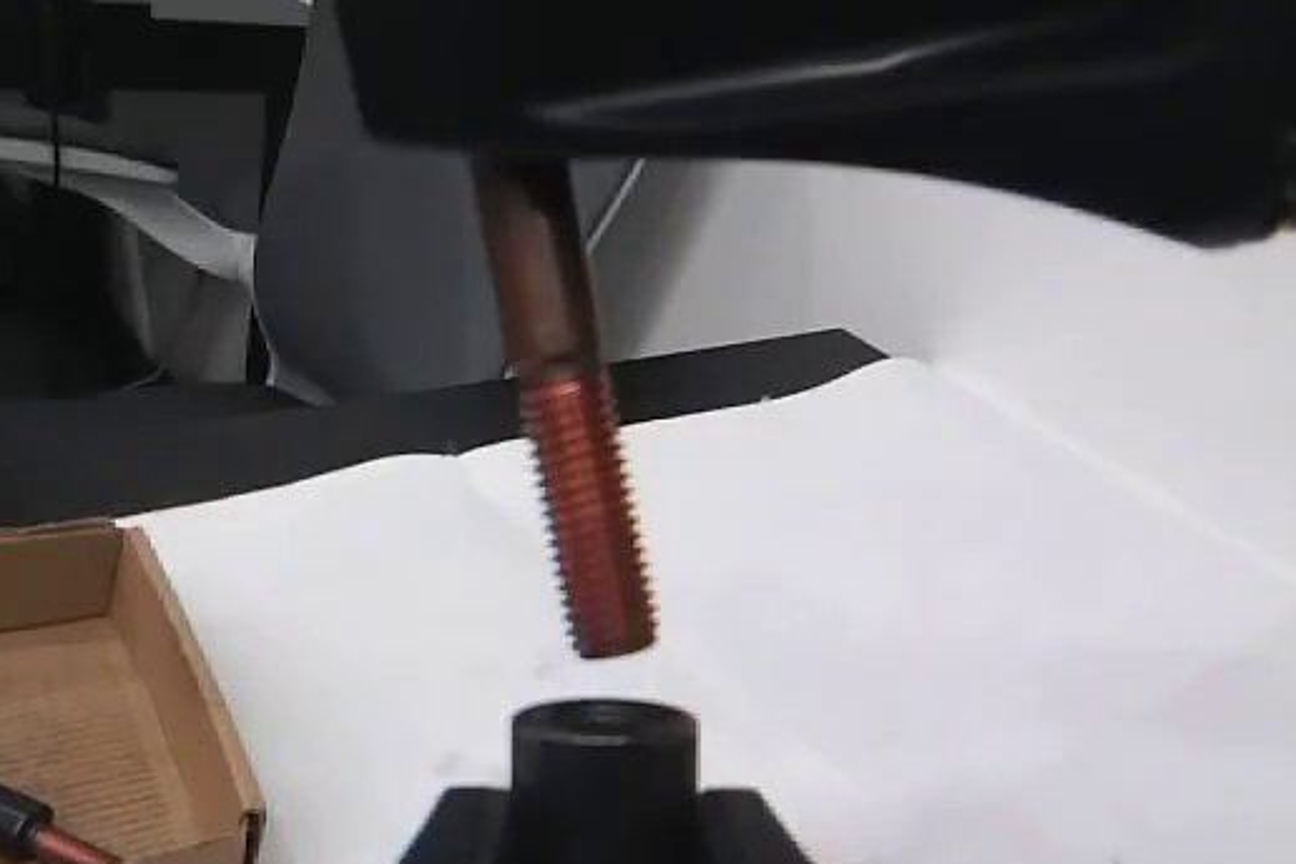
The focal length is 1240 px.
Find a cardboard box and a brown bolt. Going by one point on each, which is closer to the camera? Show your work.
Cardboard box: at (36, 656), depth ≈ 44.0 cm
Brown bolt: at (526, 197), depth ≈ 10.8 cm
Depths: 10.8 < 44.0
Answer: brown bolt
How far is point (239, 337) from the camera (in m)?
1.628
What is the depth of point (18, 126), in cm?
107.8
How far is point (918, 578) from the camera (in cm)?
61.2
